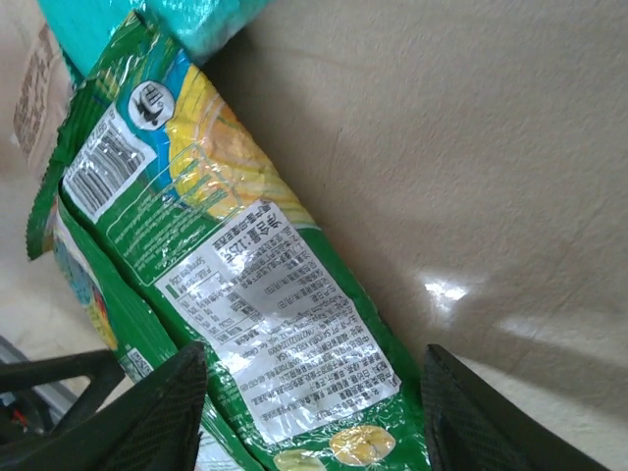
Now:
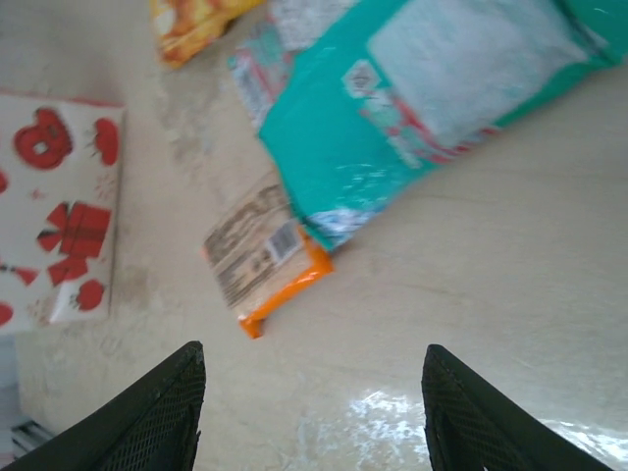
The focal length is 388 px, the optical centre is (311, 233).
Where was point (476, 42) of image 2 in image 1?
out of view
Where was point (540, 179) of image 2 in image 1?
[452, 31]
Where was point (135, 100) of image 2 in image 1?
out of view
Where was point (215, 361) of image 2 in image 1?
hidden
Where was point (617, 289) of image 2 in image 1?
[535, 251]
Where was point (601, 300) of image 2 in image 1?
[507, 264]
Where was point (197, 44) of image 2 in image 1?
out of view
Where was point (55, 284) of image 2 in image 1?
out of view
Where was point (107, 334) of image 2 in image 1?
out of view
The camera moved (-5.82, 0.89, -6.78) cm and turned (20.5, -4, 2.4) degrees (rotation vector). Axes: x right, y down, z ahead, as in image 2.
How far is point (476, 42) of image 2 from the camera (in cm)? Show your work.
Same point in image 1: out of view, so can't triangulate
Depth by eye ≈ 13.9 cm
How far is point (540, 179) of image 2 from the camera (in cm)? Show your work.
Same point in image 1: (452, 31)
Lens distortion: small
Without the rotation = (452, 31) rotated by (-20.5, 4, -2.4) degrees = (461, 177)
Shift in x = 461 - 540 = -79 px
Pixels from centre = 461 - 311 = 150 px
Depth = (focal length · move right - pixels from centre · move ahead) / shift = (388 · (-5.82) - 150 · (-6.78)) / (-79) = (-2258.16 - (-1017)) / (-79) = -1241.16 / (-79) = 15.7 cm
